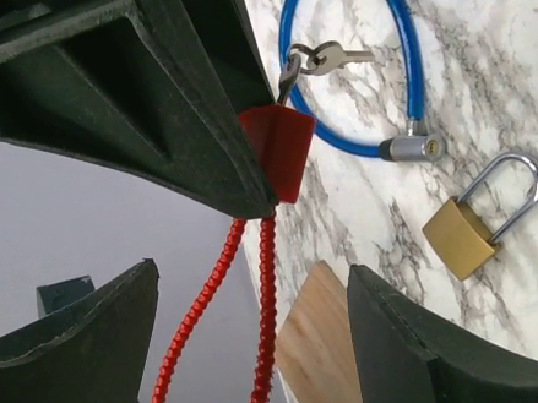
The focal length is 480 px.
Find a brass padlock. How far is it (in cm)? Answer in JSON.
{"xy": [458, 235], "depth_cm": 39.1}
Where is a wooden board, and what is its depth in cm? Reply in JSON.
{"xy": [314, 354], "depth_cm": 61.8}
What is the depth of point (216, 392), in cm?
70.3
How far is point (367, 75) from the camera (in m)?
0.458
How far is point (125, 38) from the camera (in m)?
0.118
